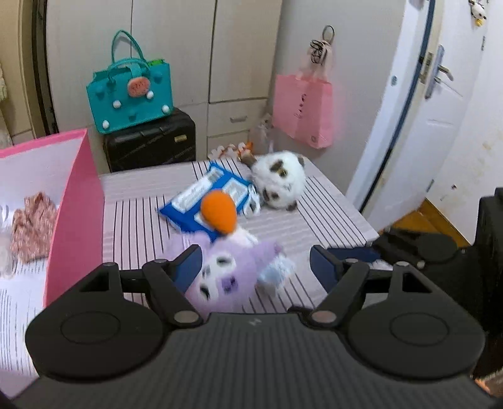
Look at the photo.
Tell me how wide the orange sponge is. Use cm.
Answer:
4.8
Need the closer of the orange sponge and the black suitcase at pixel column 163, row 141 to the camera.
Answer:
orange sponge
